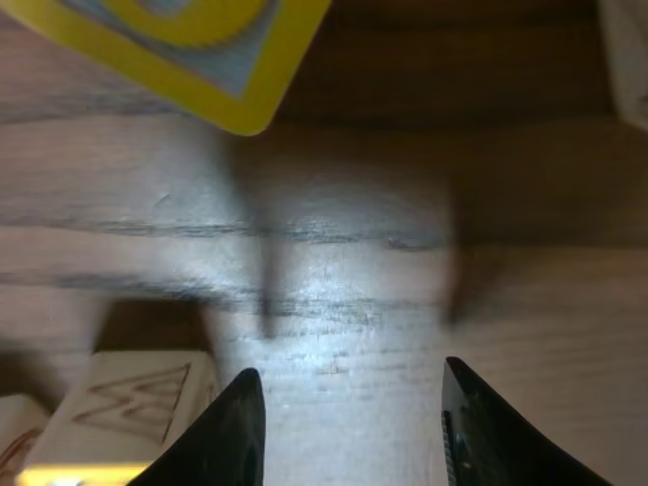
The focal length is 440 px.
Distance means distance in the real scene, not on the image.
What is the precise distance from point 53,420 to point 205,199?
0.056m

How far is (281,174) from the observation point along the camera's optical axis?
0.276 feet

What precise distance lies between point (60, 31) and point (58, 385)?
98 millimetres

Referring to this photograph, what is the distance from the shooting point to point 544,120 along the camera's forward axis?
7.8 cm

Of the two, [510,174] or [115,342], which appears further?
[115,342]

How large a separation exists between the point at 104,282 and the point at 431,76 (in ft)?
0.260

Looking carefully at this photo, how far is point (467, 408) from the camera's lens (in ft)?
0.244

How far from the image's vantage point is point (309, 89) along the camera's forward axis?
3.00 inches

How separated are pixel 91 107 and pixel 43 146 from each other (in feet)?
0.042

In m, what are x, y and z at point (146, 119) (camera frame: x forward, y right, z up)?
(0.079, -0.032, 0.022)

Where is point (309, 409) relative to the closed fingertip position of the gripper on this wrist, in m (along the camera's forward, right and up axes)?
(0.023, -0.007, -0.010)

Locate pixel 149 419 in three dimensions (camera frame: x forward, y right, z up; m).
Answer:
(0.090, -0.036, -0.036)

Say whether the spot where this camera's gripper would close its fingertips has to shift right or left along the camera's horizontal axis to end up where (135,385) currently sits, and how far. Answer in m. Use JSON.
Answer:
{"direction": "left", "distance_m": 0.045}

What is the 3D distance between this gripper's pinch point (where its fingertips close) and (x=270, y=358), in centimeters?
2.2

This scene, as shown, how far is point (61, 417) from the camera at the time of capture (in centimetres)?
9.1

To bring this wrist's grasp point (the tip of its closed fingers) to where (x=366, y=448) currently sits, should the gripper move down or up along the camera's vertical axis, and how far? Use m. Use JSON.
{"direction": "down", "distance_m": 0.025}

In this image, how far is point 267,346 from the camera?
106mm

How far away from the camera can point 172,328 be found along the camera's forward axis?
0.340 feet

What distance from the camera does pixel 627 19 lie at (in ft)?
0.208

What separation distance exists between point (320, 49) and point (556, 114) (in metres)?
0.044

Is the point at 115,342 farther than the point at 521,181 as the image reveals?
Yes

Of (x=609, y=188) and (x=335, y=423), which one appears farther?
(x=335, y=423)

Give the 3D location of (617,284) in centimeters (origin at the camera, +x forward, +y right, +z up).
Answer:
(9.7, 6.7, -0.9)

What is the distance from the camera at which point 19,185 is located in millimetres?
86

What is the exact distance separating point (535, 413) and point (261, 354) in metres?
0.078
